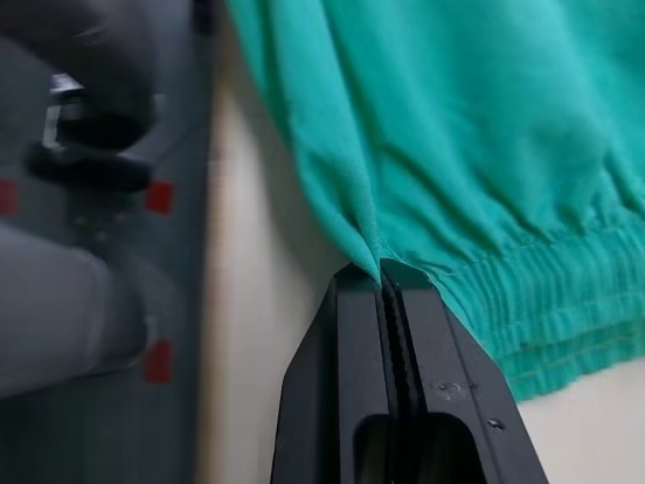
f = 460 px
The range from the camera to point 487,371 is 0.065 meters.
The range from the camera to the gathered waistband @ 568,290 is 0.105 meters.
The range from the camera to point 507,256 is 0.107 meters.
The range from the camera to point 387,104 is 0.107 meters.
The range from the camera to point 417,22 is 0.111 meters.
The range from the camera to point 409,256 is 0.103 meters.
